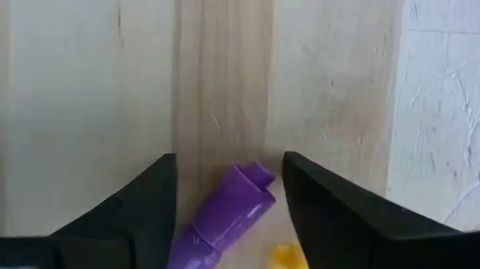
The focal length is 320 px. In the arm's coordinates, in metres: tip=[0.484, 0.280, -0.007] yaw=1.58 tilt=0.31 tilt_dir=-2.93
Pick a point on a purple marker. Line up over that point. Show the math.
Purple marker: at (216, 225)
Where the gripper would land: (237, 172)
Offset right in the image ~ -0.007 m
Offset up in the image ~ -0.014 m
Image right, in the arm's axes = (cos(yaw), sin(yaw)) = (cos(1.58), sin(1.58)) = (-0.009, 1.000)
Image up, in the arm's axes = (-sin(yaw), cos(yaw)) = (-1.000, -0.009)
Move = offset right * image right + offset up * image up = -0.007 * (-0.009, 1.000) + (-0.014) * (-1.000, -0.009) = (0.014, -0.007) m
Goal = tip + move = (0.484, 0.280) + (0.014, -0.007) = (0.498, 0.273) m
Length of the move = sqrt(0.014**2 + (-0.007)**2) = 0.016 m
Already lined up (within 0.02 m)? 0.016 < 0.02, so yes
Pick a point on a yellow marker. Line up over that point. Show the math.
Yellow marker: at (291, 262)
Where the gripper would land: (237, 172)
Offset right in the image ~ 0.019 m
Offset up in the image ~ -0.028 m
Image right, in the arm's axes = (cos(yaw), sin(yaw)) = (cos(1.58), sin(1.58)) = (-0.009, 1.000)
Image up, in the arm's axes = (-sin(yaw), cos(yaw)) = (-1.000, -0.009)
Move = offset right * image right + offset up * image up = 0.019 * (-0.009, 1.000) + (-0.028) * (-1.000, -0.009) = (0.028, 0.019) m
Goal = tip + move = (0.484, 0.280) + (0.028, 0.019) = (0.512, 0.299) m
Length of the move = sqrt(0.028**2 + 0.019**2) = 0.034 m
Already lined up (within 0.02 m)? 0.034 >= 0.02, so no
